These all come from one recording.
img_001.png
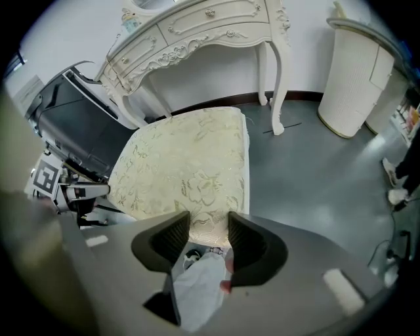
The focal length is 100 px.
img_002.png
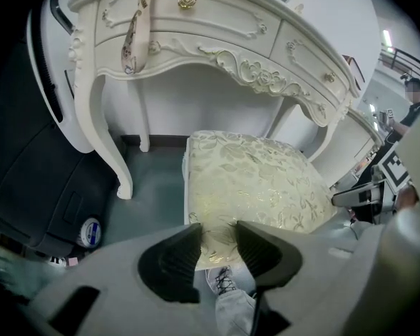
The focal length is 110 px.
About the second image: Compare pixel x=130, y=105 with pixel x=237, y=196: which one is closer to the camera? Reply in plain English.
Looking at pixel x=130, y=105 and pixel x=237, y=196, what sits nearer the lens is pixel x=237, y=196.
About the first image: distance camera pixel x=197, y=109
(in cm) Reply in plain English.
The z-distance from the camera to pixel x=197, y=109 is 93.8 cm.
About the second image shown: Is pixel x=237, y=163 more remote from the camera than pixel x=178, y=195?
no
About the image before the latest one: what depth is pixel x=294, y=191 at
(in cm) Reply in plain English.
The estimated depth of pixel x=294, y=191 from the camera is 42.0 cm.
